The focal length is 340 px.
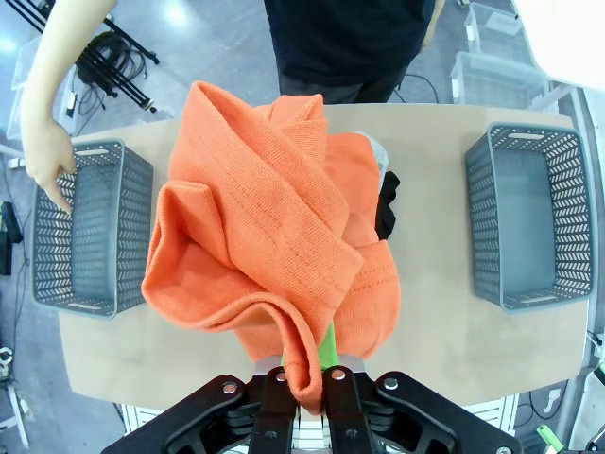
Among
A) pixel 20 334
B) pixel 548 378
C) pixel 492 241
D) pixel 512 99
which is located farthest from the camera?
pixel 20 334

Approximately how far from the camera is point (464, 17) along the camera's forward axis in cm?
150.0

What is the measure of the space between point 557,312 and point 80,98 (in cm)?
229.3

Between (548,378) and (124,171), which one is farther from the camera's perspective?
(548,378)

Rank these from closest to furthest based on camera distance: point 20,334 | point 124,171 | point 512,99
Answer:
point 124,171 → point 512,99 → point 20,334

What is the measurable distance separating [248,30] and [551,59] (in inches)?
57.18

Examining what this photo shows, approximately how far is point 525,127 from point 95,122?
6.284ft

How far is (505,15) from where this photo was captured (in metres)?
1.37

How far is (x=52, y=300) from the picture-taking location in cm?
53.8

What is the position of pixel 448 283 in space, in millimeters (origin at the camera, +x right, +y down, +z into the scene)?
(269, 99, 578)

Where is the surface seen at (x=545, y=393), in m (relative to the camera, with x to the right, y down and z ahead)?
(1.366, 0.920, 1.387)

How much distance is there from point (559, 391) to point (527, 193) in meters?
1.63

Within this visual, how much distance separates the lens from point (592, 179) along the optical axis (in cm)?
137.8

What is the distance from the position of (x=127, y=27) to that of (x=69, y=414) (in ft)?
7.73

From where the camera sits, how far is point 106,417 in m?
1.48

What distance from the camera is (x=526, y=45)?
1451mm

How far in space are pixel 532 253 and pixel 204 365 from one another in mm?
676

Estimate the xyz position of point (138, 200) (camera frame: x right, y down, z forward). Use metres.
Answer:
(-0.296, -0.050, 0.575)

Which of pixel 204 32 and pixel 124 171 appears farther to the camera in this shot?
pixel 204 32

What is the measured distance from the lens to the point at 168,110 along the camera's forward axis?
1.56 metres

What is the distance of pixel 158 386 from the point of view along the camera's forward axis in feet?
1.97

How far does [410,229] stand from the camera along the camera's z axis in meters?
0.59

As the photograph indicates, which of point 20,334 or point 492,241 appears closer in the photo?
point 492,241
